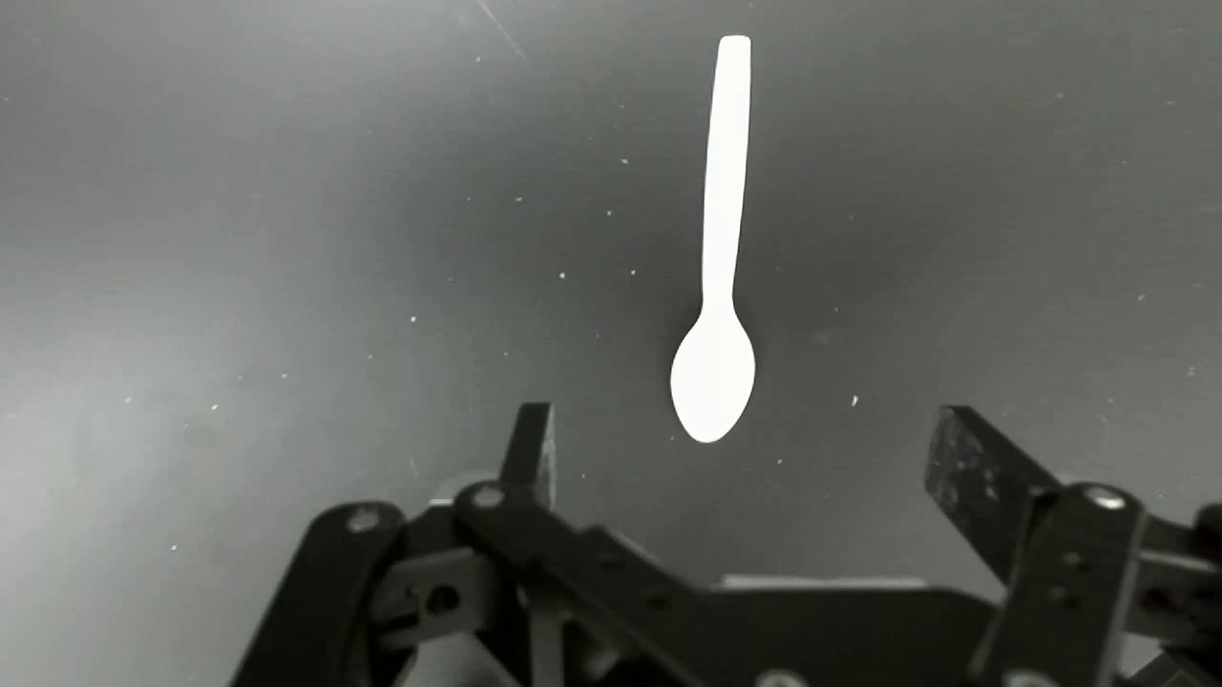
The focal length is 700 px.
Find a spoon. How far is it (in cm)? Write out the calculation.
Pixel: (726, 182)
Endpoints: (702, 441), (750, 119)
Size in pixels = √((750 - 702)² + (441 - 119)²) = 326 px
Real size ≈ 12.3 cm
Depth = focal length × real size / size in pixels = 700 × 12.3 / 326 = 26.4 cm
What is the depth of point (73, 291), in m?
0.244
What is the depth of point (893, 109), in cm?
24.5
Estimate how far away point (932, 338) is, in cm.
27.4
